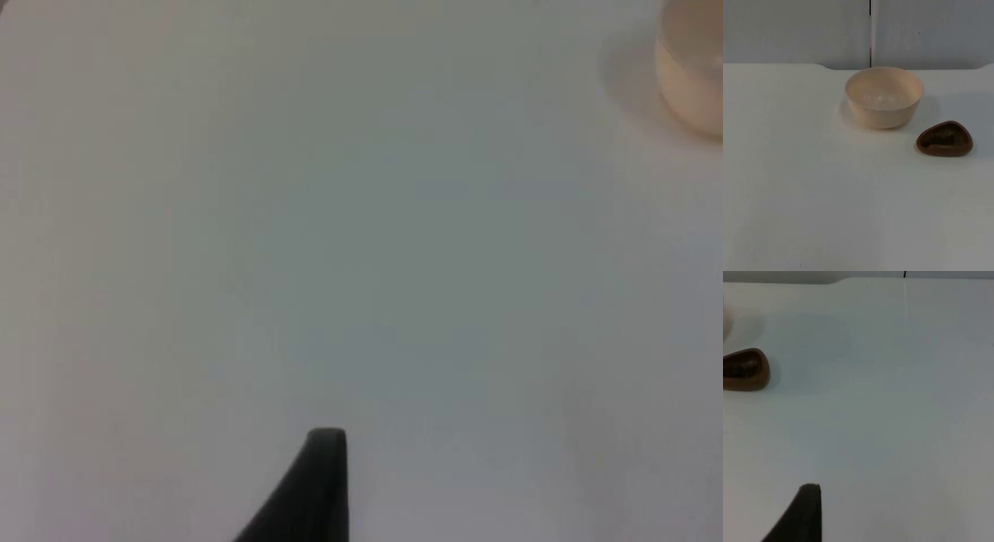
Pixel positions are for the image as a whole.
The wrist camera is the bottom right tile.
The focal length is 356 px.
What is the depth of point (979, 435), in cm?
47.2
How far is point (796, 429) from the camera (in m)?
0.484
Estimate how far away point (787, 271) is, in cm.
73.4
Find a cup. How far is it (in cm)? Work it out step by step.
Pixel: (737, 370)
Opposite edges: (736, 352), (736, 391)
Span in pixels = 391 - 352 = 39 px
Actual span ≈ 6.1 cm
Depth = focal length · actual span / span in pixels = 356 · 6.1 / 39 = 55.7 cm
